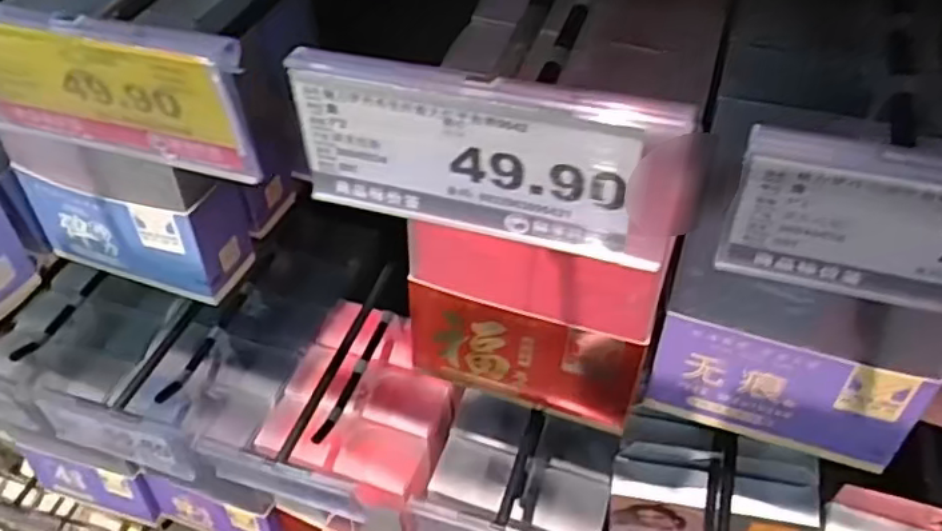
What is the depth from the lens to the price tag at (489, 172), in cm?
19.8
